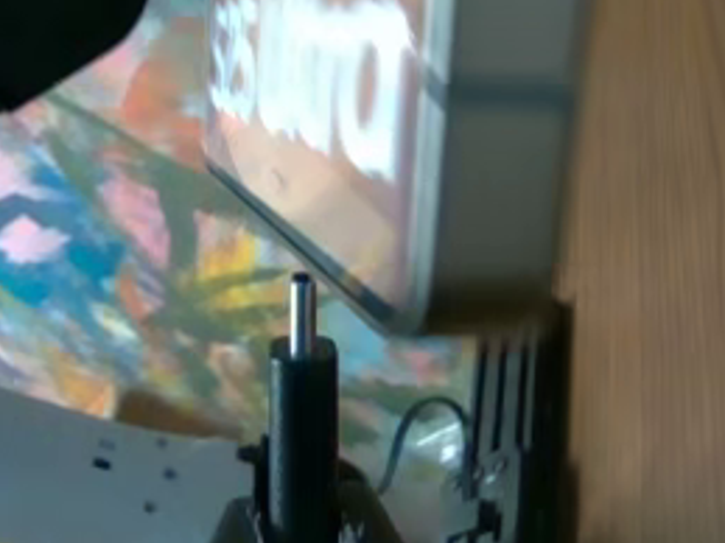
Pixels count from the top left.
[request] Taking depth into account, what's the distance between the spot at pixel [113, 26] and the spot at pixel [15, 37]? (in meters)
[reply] Approx. 0.026 m
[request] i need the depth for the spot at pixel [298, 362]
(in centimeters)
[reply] Approx. 9.2 cm
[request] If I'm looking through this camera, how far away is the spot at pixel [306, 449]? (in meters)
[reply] Approx. 0.092 m
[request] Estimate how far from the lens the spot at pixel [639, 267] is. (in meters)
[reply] Approx. 0.520 m
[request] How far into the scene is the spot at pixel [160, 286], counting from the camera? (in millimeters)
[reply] Approx. 1313 mm
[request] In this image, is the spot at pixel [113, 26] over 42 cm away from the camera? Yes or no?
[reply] No
